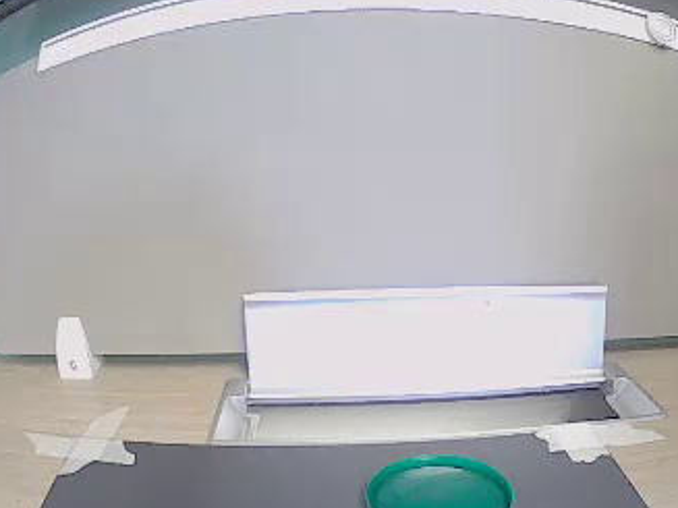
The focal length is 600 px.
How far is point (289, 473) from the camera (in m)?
0.36
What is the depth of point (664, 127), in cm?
47.7
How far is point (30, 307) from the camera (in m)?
0.45
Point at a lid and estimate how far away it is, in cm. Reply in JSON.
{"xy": [438, 498], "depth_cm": 33.8}
